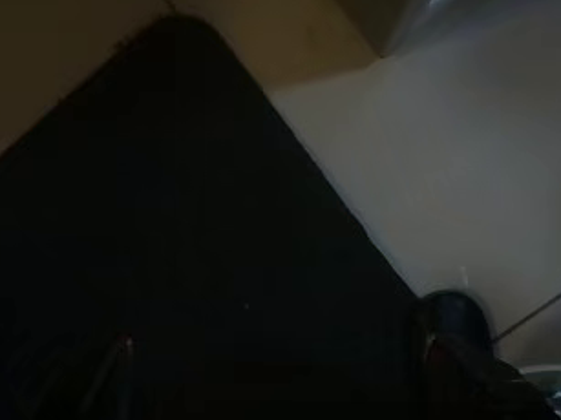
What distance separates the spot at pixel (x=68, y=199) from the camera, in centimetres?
65.1 cm
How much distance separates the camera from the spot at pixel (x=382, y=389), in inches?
25.2 in
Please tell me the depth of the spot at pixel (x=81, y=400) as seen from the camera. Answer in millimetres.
81 mm
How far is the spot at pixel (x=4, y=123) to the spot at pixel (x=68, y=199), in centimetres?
9.0 cm
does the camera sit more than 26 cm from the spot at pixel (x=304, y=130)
Yes
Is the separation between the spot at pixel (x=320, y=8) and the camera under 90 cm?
Yes
